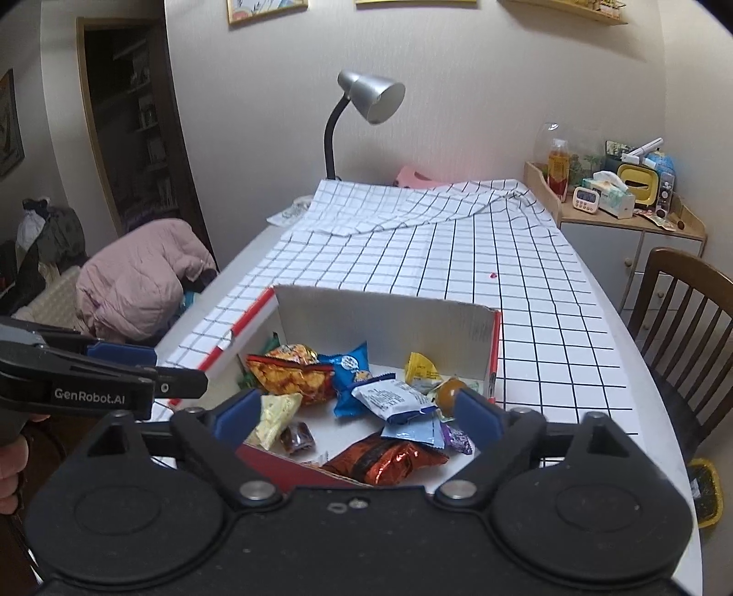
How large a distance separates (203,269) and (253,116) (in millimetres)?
588

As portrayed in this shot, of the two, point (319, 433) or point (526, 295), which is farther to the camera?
point (526, 295)

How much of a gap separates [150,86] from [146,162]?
2.855 ft

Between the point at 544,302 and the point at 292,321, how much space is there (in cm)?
40.8

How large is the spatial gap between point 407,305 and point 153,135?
3359 millimetres

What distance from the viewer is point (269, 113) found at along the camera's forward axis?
102.2 centimetres

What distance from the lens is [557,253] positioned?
25.49 inches

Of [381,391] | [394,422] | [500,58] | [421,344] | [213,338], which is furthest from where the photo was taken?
[500,58]

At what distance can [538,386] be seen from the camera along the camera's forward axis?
0.383 metres

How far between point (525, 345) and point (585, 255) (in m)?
0.549

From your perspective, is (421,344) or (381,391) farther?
(421,344)

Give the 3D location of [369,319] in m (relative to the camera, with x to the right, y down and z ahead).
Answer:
(0.011, 0.008, 0.408)

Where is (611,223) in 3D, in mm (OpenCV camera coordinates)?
(683, -241, 721)

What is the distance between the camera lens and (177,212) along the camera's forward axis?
274.9 cm

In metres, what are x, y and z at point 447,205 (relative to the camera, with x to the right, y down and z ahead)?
(0.237, -0.294, 0.881)

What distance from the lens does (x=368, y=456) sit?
279mm

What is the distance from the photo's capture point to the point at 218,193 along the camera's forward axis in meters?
1.241

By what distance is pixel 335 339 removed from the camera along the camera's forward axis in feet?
1.454

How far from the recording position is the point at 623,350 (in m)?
0.400

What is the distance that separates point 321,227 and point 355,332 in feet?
1.656

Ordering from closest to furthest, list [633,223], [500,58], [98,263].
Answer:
1. [633,223]
2. [500,58]
3. [98,263]

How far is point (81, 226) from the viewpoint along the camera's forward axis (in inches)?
57.51

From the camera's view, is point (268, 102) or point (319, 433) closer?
point (319, 433)
